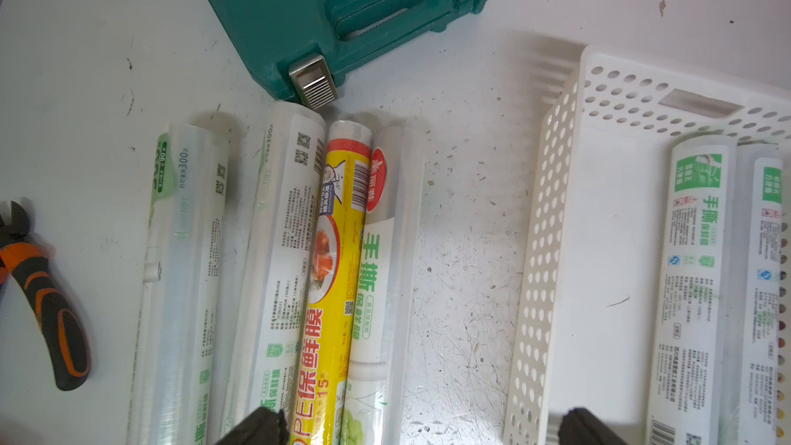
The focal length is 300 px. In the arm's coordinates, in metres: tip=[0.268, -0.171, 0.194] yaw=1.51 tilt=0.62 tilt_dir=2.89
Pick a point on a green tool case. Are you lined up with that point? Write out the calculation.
Green tool case: at (286, 29)
Where the gripper would land, going straight down: (399, 349)
Offset right in the image ≈ -0.094 m
Offset up in the image ≈ 0.239 m
Image right, in the arm's axes = (cos(yaw), sin(yaw)) = (cos(1.51), sin(1.51)) = (0.061, 0.998)
Image up, in the arm's axes = (-sin(yaw), cos(yaw)) = (-0.998, 0.061)
Move = offset right × image right + offset up × image up = -0.094 × (0.061, 0.998) + 0.239 × (-0.998, 0.061) = (-0.244, -0.079) m
New position = tip + move = (0.268, -0.171) + (-0.244, -0.079) = (0.024, -0.250) m
Distance to move = √((-0.244)² + (-0.079)²) = 0.256 m
Lined up (within 0.02 m)? 0.256 ≥ 0.02, so no
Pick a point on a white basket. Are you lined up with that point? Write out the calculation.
White basket: at (583, 340)
Where the gripper would land, going straight down: (399, 349)
Offset right in the image ≈ 0.183 m
Offset up in the image ≈ -0.002 m
Image right, in the arm's axes = (cos(yaw), sin(yaw)) = (cos(1.51), sin(1.51)) = (0.061, 0.998)
Image up, in the arm's axes = (-sin(yaw), cos(yaw)) = (-0.998, 0.061)
Move = offset right × image right + offset up × image up = 0.183 × (0.061, 0.998) + (-0.002) × (-0.998, 0.061) = (0.013, 0.183) m
New position = tip + move = (0.268, -0.171) + (0.013, 0.183) = (0.281, 0.012) m
Distance to move = √(0.013² + 0.183²) = 0.183 m
Lined up (within 0.02 m)? 0.183 ≥ 0.02, so no
